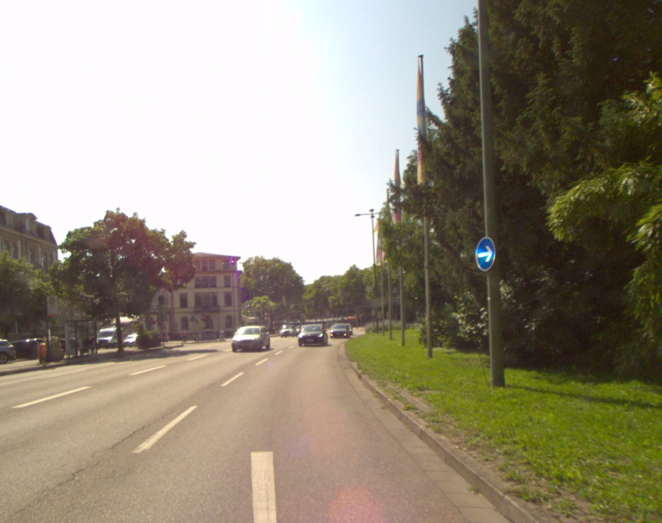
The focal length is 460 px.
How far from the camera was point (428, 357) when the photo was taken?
631 inches

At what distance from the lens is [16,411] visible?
8287mm

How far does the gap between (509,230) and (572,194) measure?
1.97m

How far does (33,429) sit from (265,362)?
12159mm

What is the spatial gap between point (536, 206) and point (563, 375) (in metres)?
4.20

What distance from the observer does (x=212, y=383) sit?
39.7 ft

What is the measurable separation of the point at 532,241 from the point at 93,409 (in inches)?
395

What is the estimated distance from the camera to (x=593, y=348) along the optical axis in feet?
38.3

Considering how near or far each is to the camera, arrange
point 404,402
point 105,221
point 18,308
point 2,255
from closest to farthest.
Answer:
point 404,402 → point 105,221 → point 18,308 → point 2,255

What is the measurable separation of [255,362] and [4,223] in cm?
5063

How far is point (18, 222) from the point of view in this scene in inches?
2176

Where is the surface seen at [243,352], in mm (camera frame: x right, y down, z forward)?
(-4996, 5078, 24570)

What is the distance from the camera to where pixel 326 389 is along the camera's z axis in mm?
10949

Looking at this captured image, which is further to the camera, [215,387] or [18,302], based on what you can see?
[18,302]

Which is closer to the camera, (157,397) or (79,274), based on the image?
(157,397)

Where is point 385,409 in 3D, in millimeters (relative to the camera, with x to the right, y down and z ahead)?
(910, 2677, 8158)

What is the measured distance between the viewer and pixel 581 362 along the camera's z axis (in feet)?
37.4

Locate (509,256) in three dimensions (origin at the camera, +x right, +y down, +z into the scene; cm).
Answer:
(394, -1, 1147)

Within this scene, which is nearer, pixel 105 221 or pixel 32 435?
pixel 32 435

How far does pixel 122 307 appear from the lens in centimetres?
3029

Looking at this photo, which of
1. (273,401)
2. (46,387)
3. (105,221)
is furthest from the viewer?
(105,221)

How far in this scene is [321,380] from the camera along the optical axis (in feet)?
41.2

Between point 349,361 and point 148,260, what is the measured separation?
1767cm
